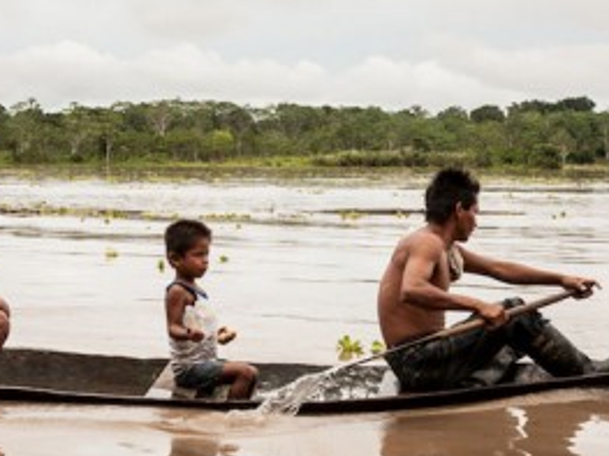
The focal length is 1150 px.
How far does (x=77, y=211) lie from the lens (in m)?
36.0

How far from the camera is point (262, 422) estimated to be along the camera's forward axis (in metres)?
7.64

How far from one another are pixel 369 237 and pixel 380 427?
1979cm

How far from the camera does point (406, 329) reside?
8456mm

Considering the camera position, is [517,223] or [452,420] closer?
[452,420]

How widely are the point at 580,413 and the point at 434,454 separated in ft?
5.71

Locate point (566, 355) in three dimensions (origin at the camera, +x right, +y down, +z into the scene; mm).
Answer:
(1901, 925, 8457)

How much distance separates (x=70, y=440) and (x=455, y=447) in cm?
237

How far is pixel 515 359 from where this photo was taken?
8669 millimetres

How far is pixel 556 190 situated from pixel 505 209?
2012 centimetres

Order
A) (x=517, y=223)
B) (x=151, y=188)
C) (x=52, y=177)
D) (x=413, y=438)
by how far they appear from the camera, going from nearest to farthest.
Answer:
(x=413, y=438) < (x=517, y=223) < (x=151, y=188) < (x=52, y=177)

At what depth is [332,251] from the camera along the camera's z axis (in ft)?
75.7

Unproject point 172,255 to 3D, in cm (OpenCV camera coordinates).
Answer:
(-92, 19, 798)

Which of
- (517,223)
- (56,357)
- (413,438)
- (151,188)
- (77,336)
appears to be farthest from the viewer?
(151,188)

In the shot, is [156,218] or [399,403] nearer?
[399,403]

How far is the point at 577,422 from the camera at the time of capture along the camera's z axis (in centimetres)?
793

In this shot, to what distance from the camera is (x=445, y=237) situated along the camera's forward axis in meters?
8.44

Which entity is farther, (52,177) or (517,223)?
(52,177)

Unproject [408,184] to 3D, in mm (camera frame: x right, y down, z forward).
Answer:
(6179, -2616, 68707)

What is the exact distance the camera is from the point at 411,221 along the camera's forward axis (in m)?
34.1

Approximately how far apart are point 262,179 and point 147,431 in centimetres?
7115

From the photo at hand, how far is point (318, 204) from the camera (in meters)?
43.8

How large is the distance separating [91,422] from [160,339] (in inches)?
180
